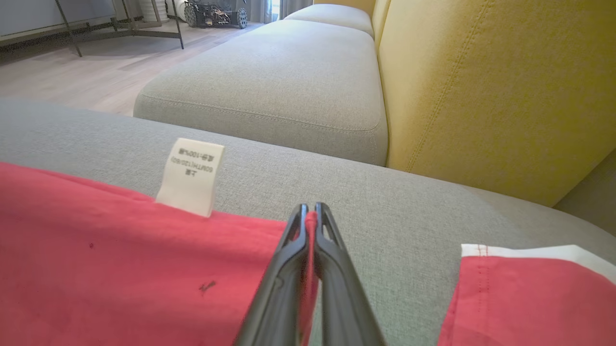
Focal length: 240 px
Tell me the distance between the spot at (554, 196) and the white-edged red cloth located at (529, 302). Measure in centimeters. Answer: Approximately 39.6 centimetres.
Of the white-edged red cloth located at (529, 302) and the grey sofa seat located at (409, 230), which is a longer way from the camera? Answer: The grey sofa seat.
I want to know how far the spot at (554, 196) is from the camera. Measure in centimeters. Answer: It's roughly 39.5 centimetres from the lens.
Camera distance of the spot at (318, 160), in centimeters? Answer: Close to 30.4 centimetres.
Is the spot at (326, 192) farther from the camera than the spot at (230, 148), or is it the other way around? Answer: The spot at (230, 148) is farther.
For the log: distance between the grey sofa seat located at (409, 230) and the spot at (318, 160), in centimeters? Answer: About 14.1 centimetres.
